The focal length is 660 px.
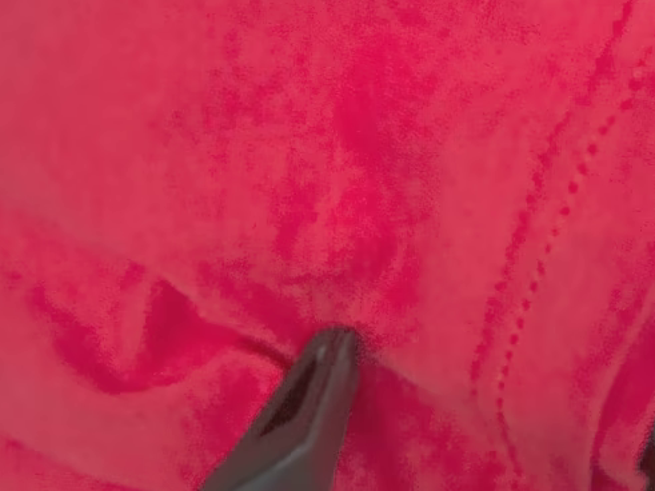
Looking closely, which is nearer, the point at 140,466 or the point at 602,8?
the point at 602,8

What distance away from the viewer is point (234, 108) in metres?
0.110

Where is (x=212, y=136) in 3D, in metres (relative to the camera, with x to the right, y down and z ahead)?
(-0.018, -0.017, 0.112)

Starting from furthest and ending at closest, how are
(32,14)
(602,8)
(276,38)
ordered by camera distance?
(32,14)
(276,38)
(602,8)

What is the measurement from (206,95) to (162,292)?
0.114 ft

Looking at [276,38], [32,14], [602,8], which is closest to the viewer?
[602,8]

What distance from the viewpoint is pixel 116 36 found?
0.395 ft

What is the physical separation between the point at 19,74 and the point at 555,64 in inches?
3.77

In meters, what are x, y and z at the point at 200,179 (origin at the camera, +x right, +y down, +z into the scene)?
(-0.020, -0.010, 0.113)

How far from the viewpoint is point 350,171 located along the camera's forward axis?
101mm

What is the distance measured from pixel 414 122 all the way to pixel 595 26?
28 mm

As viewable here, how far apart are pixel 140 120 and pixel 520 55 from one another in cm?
6.5

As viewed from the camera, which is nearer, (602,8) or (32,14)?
(602,8)

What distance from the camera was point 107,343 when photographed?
0.128 m

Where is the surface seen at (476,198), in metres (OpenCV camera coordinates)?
(0.021, -0.007, 0.090)

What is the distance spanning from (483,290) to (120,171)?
6.7cm

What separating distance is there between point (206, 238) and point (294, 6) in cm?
3.9

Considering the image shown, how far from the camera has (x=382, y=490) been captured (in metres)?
0.104

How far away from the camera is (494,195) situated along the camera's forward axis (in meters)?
0.089

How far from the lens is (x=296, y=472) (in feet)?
0.268

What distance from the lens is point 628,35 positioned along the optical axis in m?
0.079

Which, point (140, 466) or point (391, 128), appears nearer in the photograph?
point (391, 128)

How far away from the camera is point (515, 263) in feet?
0.282
